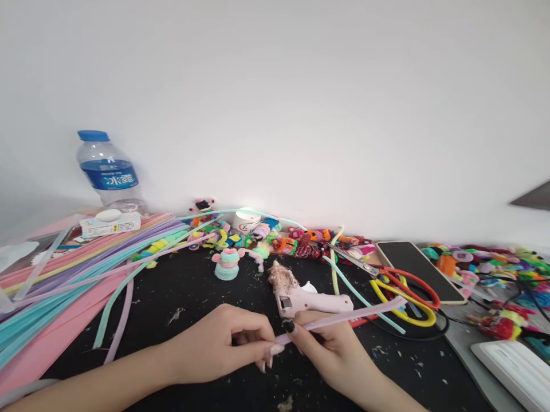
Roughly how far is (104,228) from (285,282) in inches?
13.17

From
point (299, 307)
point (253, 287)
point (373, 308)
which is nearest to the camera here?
point (373, 308)

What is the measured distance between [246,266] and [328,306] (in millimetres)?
151

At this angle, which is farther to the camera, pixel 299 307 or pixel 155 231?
pixel 155 231

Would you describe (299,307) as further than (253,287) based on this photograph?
No

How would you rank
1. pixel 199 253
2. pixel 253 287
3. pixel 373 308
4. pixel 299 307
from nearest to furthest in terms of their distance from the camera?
pixel 373 308, pixel 299 307, pixel 253 287, pixel 199 253

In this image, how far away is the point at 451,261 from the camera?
0.406 metres

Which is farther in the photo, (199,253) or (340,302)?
(199,253)

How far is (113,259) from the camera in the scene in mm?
262

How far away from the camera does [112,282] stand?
0.248 metres

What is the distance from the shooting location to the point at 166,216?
1.163ft

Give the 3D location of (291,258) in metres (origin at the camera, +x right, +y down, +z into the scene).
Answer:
(0.031, 0.141, 0.363)

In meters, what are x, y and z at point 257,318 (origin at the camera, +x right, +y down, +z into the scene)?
(-0.020, 0.165, 0.197)

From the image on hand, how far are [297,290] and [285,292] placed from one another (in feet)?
0.065

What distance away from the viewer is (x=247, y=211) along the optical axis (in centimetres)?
36.2

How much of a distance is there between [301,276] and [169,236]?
0.854 ft

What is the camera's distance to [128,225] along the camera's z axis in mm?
304

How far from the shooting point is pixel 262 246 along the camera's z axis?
0.341 metres

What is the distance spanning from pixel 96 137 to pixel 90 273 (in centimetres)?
25.6

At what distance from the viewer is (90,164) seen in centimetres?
25.3

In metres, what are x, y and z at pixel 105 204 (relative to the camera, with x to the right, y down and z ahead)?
(-0.317, -0.003, 0.318)

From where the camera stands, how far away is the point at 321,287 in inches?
12.54

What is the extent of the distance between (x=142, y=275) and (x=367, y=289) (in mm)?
386
